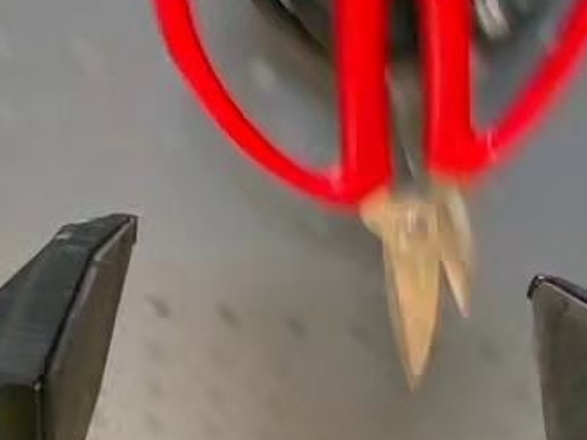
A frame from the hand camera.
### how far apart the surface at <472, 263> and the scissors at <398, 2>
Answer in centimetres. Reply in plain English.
Straight line: 11 centimetres.

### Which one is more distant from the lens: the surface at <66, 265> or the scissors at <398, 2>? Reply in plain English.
The scissors at <398, 2> is further away.

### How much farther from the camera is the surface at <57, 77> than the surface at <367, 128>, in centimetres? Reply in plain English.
It's 4 centimetres deeper.

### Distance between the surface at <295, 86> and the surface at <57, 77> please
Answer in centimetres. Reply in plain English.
That's roughly 6 centimetres.

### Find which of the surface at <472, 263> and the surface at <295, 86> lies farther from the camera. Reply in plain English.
I'd go with the surface at <472, 263>.

